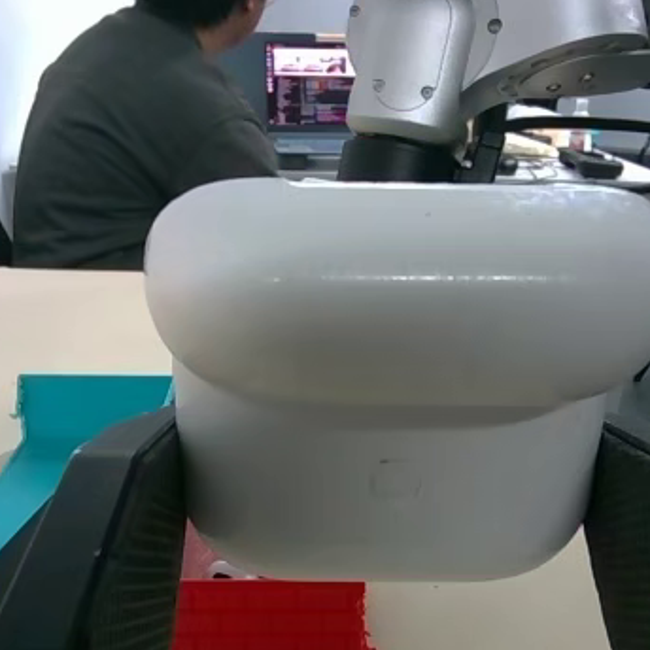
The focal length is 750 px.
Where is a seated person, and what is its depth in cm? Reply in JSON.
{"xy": [155, 118], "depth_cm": 89.8}
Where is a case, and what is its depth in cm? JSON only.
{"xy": [409, 382], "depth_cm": 7.4}
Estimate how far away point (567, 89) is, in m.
0.284
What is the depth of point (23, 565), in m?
0.064
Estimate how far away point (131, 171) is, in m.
0.908
